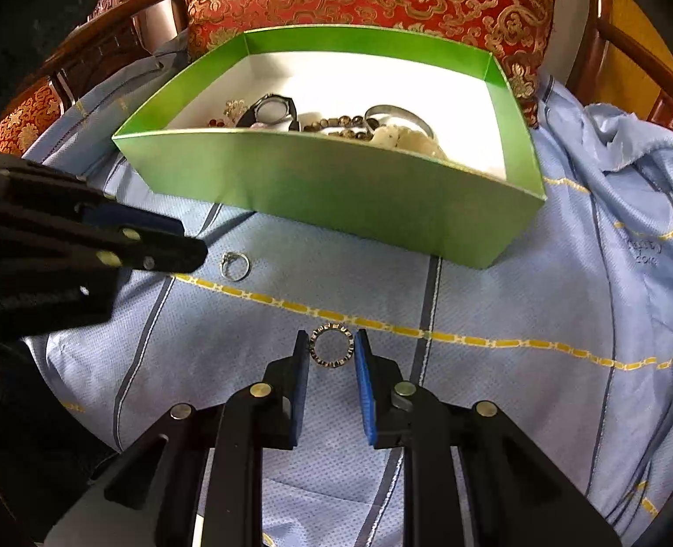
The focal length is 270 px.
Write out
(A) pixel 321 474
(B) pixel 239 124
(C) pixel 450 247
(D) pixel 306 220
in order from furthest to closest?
(B) pixel 239 124 → (D) pixel 306 220 → (C) pixel 450 247 → (A) pixel 321 474

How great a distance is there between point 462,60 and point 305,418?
322 mm

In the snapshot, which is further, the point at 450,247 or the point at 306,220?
the point at 306,220

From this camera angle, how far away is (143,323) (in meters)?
0.15

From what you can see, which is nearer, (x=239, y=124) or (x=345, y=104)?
(x=239, y=124)

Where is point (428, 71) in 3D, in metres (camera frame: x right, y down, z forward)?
(0.095, -0.206, 0.207)

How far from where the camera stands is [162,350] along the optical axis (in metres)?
0.14

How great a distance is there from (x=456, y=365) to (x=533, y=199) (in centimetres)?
9.3

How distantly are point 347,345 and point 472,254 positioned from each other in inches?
3.49

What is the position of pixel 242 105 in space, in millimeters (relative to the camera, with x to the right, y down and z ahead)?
(-96, -172, 225)

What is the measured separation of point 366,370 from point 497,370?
0.09 m

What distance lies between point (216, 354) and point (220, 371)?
10 millimetres

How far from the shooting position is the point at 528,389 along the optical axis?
114 millimetres

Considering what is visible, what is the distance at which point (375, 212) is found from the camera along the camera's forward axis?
14.0 centimetres

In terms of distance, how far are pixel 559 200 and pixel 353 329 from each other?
21.3cm

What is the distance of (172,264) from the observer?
0.328 ft

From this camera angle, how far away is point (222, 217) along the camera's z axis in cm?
18.0

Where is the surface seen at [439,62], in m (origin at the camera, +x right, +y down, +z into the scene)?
(0.105, -0.212, 0.195)

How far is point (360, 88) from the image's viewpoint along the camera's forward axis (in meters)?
0.24

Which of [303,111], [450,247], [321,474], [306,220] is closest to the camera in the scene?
[321,474]

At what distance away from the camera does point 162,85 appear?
242mm

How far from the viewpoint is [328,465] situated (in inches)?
4.36
